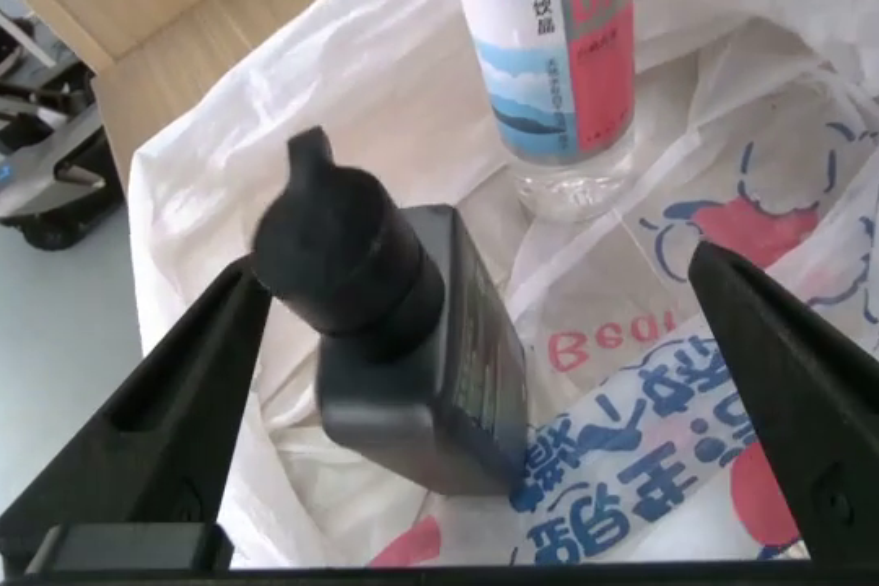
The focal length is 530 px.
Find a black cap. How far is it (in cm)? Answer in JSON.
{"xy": [344, 262], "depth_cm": 10.0}
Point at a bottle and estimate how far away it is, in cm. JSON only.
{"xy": [554, 43], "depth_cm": 16.3}
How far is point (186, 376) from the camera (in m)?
0.09
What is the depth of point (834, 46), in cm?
19.8
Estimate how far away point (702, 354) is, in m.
0.19
